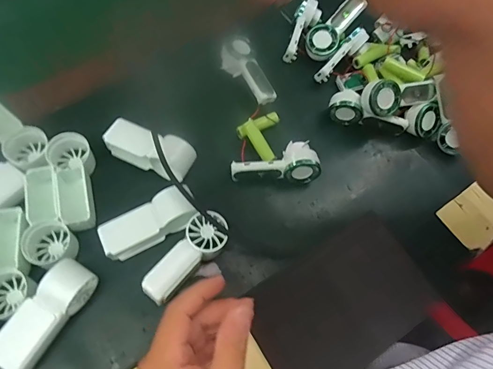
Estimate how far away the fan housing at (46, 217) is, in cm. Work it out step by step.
Edges: (27, 171), (57, 262)
Physical size ~ 8.9 cm
Size in the image = sqrt((57 - 27)**2 + (262 - 171)**2) = 96 px
Focal length ~ 370 px
Depth = focal length * physical size / size in the image = 370 * 8.9 / 96 = 34.3 cm
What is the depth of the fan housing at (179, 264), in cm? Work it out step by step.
Edges: (220, 214), (152, 300)
Physical size ~ 10.3 cm
Size in the image = sqrt((220 - 152)**2 + (300 - 214)**2) = 110 px
Depth = focal length * physical size / size in the image = 370 * 10.3 / 110 = 34.6 cm
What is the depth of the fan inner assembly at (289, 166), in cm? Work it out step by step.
Edges: (230, 163), (320, 163)
Physical size ~ 9.6 cm
Size in the image = 320 - 230 = 90 px
Depth = focal length * physical size / size in the image = 370 * 9.6 / 90 = 39.5 cm
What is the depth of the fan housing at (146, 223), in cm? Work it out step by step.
Edges: (103, 250), (189, 202)
Physical size ~ 9.4 cm
Size in the image = sqrt((189 - 103)**2 + (250 - 202)**2) = 98 px
Depth = focal length * physical size / size in the image = 370 * 9.4 / 98 = 35.5 cm
